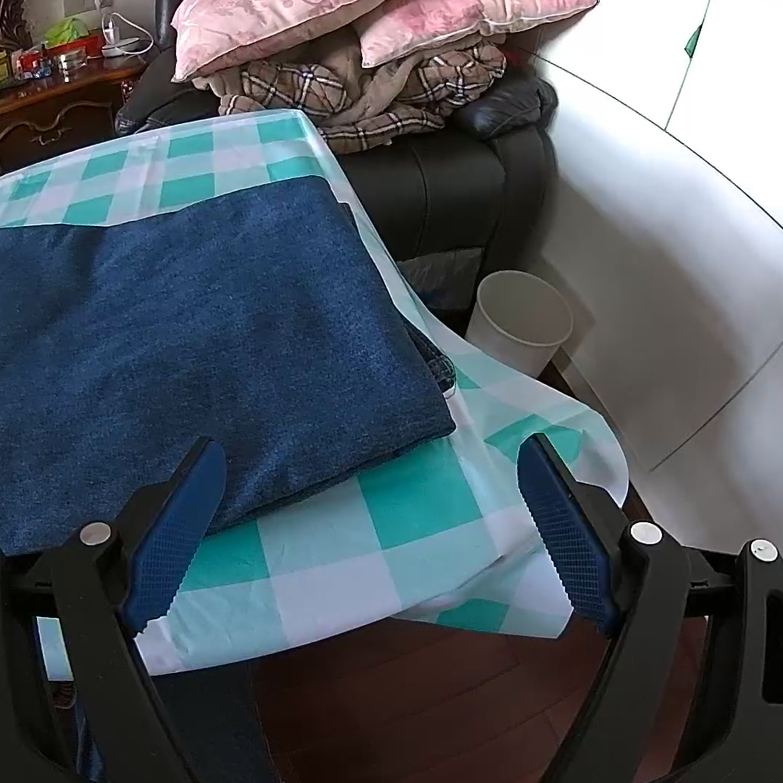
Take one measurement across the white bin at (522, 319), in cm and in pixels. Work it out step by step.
Physical size ≈ 21.5 cm
Opposite edges: (477, 295), (561, 343)
Size in pixels = √((561 - 477)² + (343 - 295)²) = 97 px
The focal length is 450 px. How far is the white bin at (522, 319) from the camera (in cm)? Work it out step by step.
Depth = focal length × physical size / size in pixels = 450 × 21.5 / 97 = 99.7 cm
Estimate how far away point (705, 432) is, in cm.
66.4
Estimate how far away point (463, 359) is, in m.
0.395
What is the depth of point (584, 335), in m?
0.944
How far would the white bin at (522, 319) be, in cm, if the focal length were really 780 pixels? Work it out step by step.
Depth = focal length × physical size / size in pixels = 780 × 21.5 / 97 = 172.9 cm
